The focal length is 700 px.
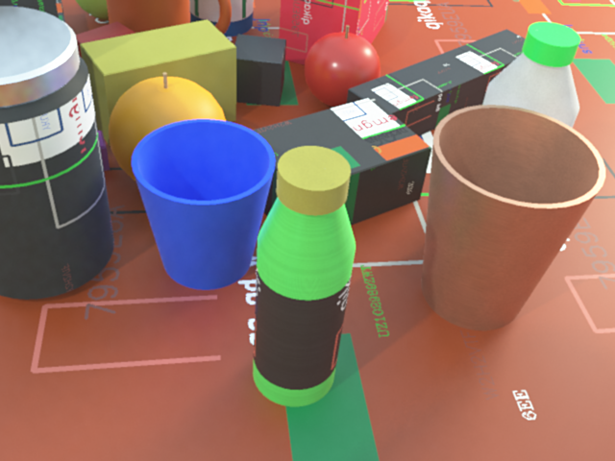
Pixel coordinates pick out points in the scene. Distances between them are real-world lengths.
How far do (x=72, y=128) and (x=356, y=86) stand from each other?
0.816 ft

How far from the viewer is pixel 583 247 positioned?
0.474 metres

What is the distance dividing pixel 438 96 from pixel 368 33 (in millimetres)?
132

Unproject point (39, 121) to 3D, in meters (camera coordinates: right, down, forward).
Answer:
(-0.124, -0.051, 0.330)

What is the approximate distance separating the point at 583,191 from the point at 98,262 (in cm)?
27.5

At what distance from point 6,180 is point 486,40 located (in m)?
0.428

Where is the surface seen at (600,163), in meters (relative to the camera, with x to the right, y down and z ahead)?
(0.153, -0.035, 0.360)

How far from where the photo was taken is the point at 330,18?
589 mm

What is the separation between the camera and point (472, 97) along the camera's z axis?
1.890 feet

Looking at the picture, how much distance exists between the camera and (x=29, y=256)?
1.236 feet

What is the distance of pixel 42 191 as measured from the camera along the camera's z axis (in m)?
0.353

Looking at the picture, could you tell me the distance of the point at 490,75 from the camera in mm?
575

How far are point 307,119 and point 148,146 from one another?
0.124 metres

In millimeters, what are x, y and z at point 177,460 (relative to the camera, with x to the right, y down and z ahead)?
(-62, 111, 339)

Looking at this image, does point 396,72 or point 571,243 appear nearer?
point 571,243

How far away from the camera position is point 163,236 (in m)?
0.392

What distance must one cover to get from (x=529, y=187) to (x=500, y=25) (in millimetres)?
366

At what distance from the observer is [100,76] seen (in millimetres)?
475

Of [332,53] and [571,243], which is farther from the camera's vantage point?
[332,53]

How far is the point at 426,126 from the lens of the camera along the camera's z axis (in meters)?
0.555
